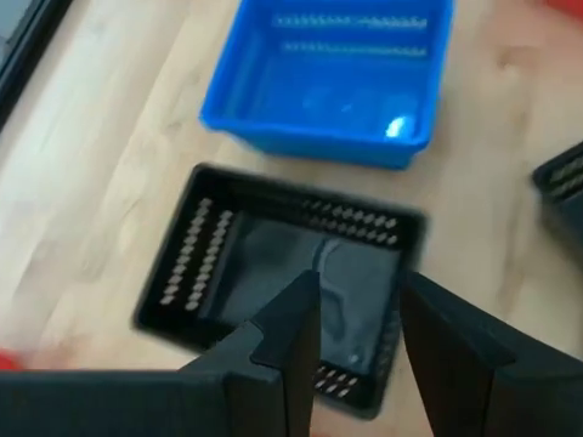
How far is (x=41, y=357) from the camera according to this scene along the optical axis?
0.33 meters

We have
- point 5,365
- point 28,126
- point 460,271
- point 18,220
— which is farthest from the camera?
point 28,126

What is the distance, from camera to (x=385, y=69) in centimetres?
30.9

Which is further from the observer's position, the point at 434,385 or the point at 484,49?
the point at 484,49

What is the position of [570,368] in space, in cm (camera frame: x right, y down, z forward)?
(4.0, 2.1, 5.2)

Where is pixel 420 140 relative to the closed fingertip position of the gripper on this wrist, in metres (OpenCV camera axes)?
(0.055, -0.065, 0.113)

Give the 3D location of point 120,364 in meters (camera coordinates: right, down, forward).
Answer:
(-0.128, 0.110, 0.306)

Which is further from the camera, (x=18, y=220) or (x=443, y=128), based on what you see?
(x=18, y=220)

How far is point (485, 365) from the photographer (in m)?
0.06

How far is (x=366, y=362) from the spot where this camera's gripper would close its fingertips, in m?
0.16

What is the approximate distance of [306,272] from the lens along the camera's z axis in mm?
104

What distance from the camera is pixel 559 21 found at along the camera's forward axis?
282 millimetres

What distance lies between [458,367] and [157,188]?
0.32 meters

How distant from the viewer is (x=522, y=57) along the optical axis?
11.08 inches

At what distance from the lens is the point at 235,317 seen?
288 millimetres

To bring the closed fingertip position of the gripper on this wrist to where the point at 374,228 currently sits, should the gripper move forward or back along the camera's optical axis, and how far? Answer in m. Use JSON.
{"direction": "forward", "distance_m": 0.140}

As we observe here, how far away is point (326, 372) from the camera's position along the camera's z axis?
24.0cm

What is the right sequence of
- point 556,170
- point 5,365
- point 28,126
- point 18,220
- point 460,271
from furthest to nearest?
point 28,126 → point 18,220 → point 5,365 → point 460,271 → point 556,170

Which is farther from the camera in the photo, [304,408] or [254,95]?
[254,95]

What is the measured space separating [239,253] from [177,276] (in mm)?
52

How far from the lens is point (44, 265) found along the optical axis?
1.174ft

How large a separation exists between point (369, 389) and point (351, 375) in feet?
0.10

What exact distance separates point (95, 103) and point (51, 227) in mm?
127

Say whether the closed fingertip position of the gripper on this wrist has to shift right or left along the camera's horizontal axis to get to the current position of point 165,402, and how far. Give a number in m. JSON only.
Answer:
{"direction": "left", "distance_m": 0.031}

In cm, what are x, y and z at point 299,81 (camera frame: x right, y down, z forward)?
(0.7, -11.4, 33.1)

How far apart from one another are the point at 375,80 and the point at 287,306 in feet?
0.89

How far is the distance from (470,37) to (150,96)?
28.8 centimetres
